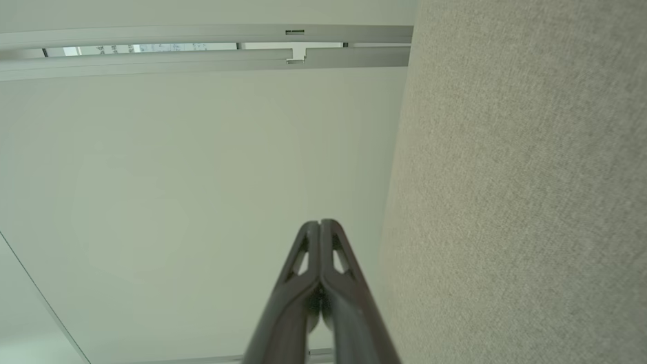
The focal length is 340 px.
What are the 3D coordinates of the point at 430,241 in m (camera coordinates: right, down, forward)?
(0.099, 0.056, 0.316)

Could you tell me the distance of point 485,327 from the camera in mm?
231

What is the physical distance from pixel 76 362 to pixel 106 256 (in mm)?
540

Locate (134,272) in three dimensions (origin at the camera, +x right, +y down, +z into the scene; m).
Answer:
(-0.531, 0.254, 0.907)

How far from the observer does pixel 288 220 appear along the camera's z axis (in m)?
0.870

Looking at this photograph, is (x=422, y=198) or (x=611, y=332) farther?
(x=422, y=198)

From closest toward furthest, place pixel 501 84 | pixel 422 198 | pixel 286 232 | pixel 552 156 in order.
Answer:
pixel 552 156 < pixel 501 84 < pixel 422 198 < pixel 286 232

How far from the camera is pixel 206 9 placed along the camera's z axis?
0.619 meters

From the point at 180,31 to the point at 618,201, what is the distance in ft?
2.231

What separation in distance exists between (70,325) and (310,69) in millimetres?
1066

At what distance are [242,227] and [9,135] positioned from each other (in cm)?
54.3

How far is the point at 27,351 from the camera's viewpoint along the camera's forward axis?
1026 millimetres

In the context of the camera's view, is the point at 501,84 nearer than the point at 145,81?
Yes

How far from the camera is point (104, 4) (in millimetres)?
593

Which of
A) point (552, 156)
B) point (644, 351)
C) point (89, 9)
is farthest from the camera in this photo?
point (89, 9)

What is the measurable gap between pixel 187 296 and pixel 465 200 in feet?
3.091

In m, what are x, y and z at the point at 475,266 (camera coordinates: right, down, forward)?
(0.107, 0.060, 0.241)

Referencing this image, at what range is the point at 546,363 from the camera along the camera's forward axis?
17.8 centimetres

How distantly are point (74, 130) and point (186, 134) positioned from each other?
23.4 cm

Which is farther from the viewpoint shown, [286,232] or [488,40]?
[286,232]

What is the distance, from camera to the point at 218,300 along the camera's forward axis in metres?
0.992

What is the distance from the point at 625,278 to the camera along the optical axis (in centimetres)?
13.7

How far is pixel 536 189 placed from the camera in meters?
0.183
